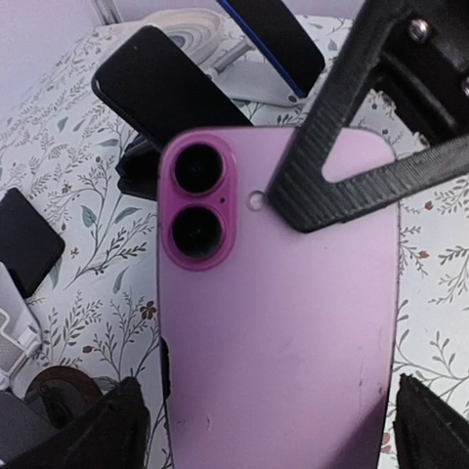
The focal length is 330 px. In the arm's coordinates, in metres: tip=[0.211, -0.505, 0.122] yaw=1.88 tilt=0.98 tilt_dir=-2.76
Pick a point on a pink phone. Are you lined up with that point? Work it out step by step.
Pink phone: at (277, 317)
Spot straight below the gripper: (270, 398)
Gap right in the image ≈ 0.005 m
Gap up in the image ≈ 0.023 m
Image right, in the arm's axes = (cos(yaw), sin(yaw)) = (cos(1.88), sin(1.88)) = (-0.304, 0.953)
Image up, in the arm's axes = (-sin(yaw), cos(yaw)) = (-0.953, -0.304)
Move = gap right × image right + gap up × image up = 0.005 × (-0.304, 0.953) + 0.023 × (-0.953, -0.304) = (-0.023, -0.002) m
Target = tip + move = (0.211, -0.505) + (-0.023, -0.002) = (0.188, -0.507) m
Length of the move = √((-0.023)² + (-0.002)²) = 0.023 m
Lined up (within 0.02 m)? 0.023 ≥ 0.02, so no
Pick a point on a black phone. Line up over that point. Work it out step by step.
Black phone: at (149, 82)
Spot straight below the gripper: (270, 398)
Gap right in the image ≈ -0.077 m
Gap up in the image ≈ 0.176 m
Image right, in the arm's axes = (cos(yaw), sin(yaw)) = (cos(1.88), sin(1.88)) = (-0.304, 0.953)
Image up, in the arm's axes = (-sin(yaw), cos(yaw)) = (-0.953, -0.304)
Move = gap right × image right + gap up × image up = -0.077 × (-0.304, 0.953) + 0.176 × (-0.953, -0.304) = (-0.144, -0.127) m
Target = tip + move = (0.211, -0.505) + (-0.144, -0.127) = (0.067, -0.632) m
Length of the move = √((-0.144)² + (-0.127)²) = 0.192 m
Lined up already (within 0.02 m)? 0.192 ≥ 0.02, so no
